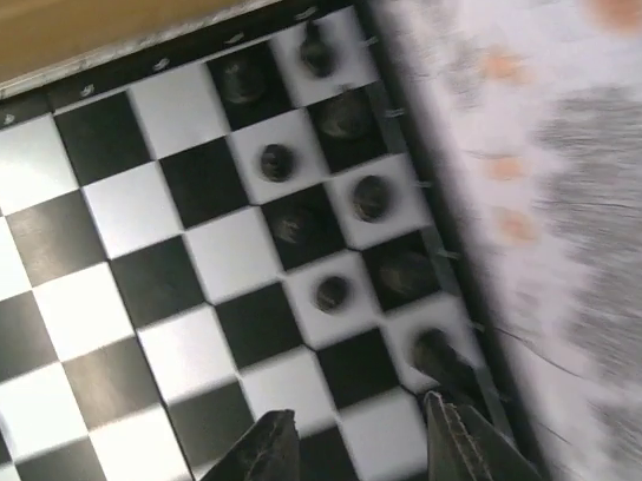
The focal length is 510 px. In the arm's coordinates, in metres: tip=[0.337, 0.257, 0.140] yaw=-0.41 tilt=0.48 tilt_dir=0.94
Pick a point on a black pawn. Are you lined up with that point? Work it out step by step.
Black pawn: at (276, 160)
Spot straight below the gripper: (346, 344)
Error right in the picture ≈ -0.028 m
Error up in the picture ≈ 0.076 m
Picture right, in the arm's axes = (cos(yaw), sin(yaw)) = (cos(-0.41), sin(-0.41)) = (0.917, -0.399)
Picture up, in the arm's axes = (-sin(yaw), cos(yaw)) = (0.399, 0.917)
Move = error right × picture right + error up × picture up = -0.028 × (0.917, -0.399) + 0.076 × (0.399, 0.917) = (0.005, 0.081) m
Goal = tip + move = (0.337, 0.257) + (0.005, 0.081) = (0.342, 0.338) m
Length of the move = √(0.005² + 0.081²) = 0.081 m
Lined up (within 0.02 m)? 0.081 ≥ 0.02, so no
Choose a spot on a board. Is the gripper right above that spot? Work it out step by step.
Board: at (120, 263)
Spot straight below the gripper: (346, 344)
Error right in the picture ≈ -0.092 m
Error up in the picture ≈ 0.034 m
Picture right, in the arm's axes = (cos(yaw), sin(yaw)) = (cos(-0.41), sin(-0.41)) = (0.917, -0.399)
Picture up, in the arm's axes = (-sin(yaw), cos(yaw)) = (0.399, 0.917)
Move = error right × picture right + error up × picture up = -0.092 × (0.917, -0.399) + 0.034 × (0.399, 0.917) = (-0.071, 0.068) m
Goal = tip + move = (0.337, 0.257) + (-0.071, 0.068) = (0.266, 0.325) m
Length of the move = √((-0.071)² + 0.068²) = 0.098 m
Lined up (within 0.02 m)? 0.098 ≥ 0.02, so no
